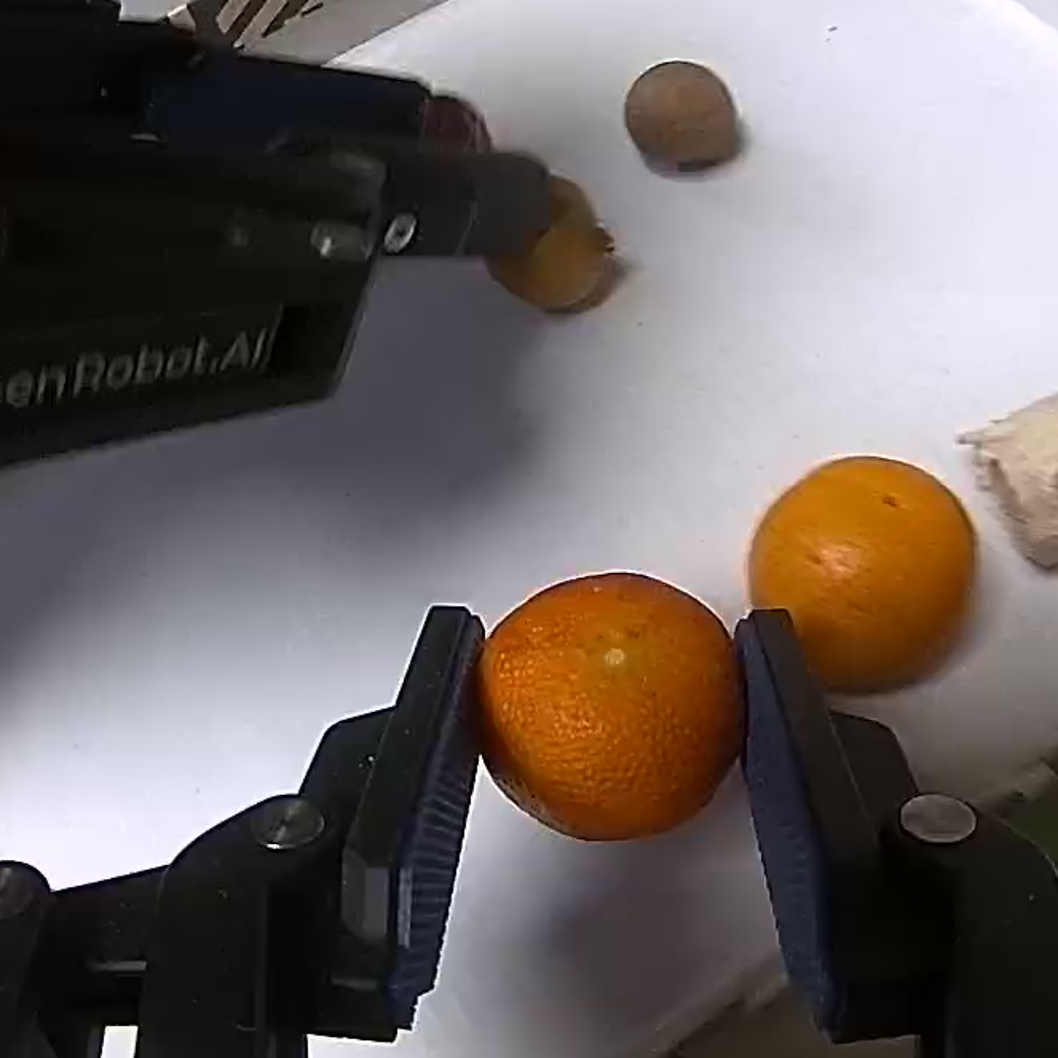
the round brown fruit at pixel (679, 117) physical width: 0.9 inches
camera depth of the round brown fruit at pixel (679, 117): 7.5 inches
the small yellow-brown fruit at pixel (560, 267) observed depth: 6.9 inches
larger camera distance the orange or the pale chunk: the pale chunk
